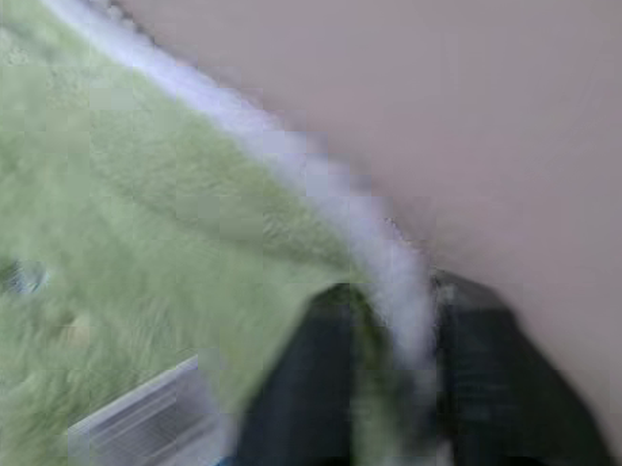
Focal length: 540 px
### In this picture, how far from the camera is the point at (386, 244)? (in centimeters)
9.1 cm

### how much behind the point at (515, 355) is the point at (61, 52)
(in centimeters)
8.3 cm

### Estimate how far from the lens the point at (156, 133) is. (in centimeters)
12.6 cm

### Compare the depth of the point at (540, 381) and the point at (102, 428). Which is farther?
the point at (102, 428)

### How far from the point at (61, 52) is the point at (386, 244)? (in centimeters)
11.5 cm

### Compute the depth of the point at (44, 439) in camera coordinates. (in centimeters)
10.8 cm

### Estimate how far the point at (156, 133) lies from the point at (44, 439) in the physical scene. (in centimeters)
6.9 cm

